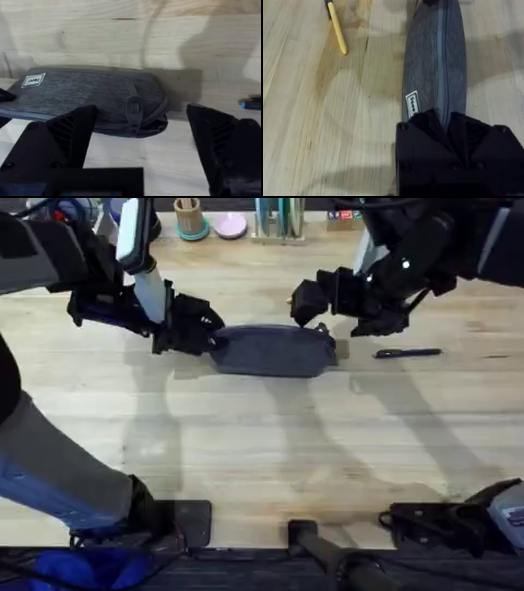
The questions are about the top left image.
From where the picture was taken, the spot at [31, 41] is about 0.310 m away.
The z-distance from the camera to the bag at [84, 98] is 0.234 m.
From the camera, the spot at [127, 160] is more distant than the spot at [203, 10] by 0.114 m.
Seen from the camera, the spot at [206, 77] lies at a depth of 0.243 m.
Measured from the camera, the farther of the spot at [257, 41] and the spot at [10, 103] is the spot at [10, 103].
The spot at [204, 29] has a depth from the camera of 0.225 m.
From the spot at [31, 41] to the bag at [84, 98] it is 0.151 m.
